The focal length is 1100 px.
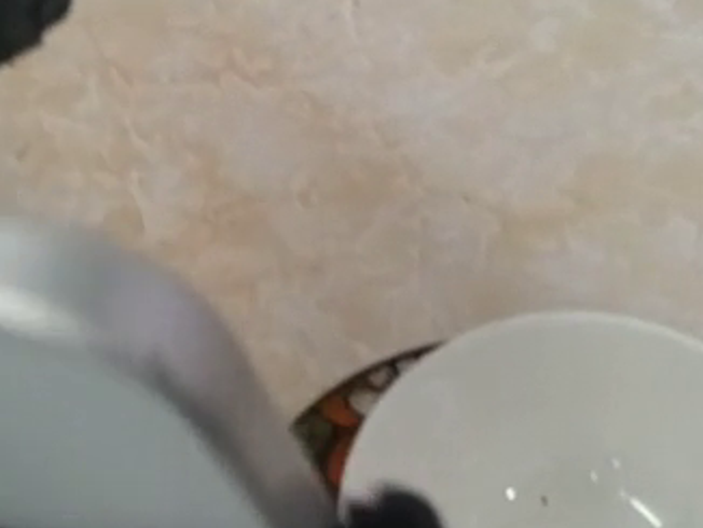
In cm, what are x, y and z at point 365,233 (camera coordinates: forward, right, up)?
(42.1, 0.5, 1.2)

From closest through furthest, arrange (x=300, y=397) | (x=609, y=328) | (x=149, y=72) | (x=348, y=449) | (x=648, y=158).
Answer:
(x=609, y=328), (x=348, y=449), (x=300, y=397), (x=648, y=158), (x=149, y=72)

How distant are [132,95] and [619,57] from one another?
218 mm

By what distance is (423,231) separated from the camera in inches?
16.43

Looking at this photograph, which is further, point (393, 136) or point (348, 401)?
point (393, 136)

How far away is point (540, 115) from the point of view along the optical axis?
0.450 m

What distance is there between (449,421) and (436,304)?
0.102m

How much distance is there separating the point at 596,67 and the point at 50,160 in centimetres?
24.0

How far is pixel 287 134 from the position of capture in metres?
0.461

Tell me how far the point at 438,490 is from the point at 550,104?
0.210m

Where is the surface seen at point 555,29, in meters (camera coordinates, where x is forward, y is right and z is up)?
(0.484, 0.092, 0.105)

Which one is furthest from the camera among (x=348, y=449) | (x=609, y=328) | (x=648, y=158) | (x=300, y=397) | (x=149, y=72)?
(x=149, y=72)

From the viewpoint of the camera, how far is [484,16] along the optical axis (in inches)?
19.50

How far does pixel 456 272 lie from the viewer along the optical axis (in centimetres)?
40.3

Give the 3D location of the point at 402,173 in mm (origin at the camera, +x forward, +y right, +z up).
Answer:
(438, 20, 36)

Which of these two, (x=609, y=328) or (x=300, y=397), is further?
(x=300, y=397)

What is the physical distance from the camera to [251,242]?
424 millimetres

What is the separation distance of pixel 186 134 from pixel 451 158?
116mm

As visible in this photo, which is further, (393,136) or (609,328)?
(393,136)

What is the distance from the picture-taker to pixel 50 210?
450 mm

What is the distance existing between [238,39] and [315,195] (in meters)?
0.111

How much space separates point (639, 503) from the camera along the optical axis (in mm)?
310

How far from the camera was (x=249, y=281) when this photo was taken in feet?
1.352
